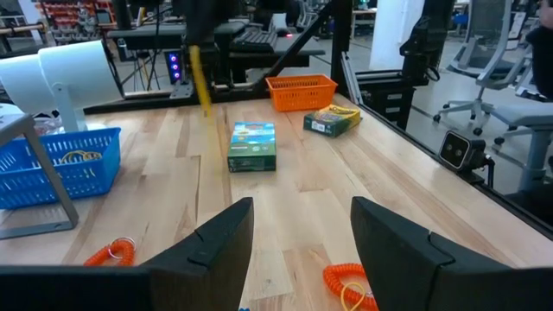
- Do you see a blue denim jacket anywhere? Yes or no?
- no
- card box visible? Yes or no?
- yes
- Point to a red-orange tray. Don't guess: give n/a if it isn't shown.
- x=301, y=91
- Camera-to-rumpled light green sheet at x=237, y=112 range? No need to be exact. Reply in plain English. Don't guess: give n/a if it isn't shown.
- n/a
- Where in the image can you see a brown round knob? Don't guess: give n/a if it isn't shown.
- n/a
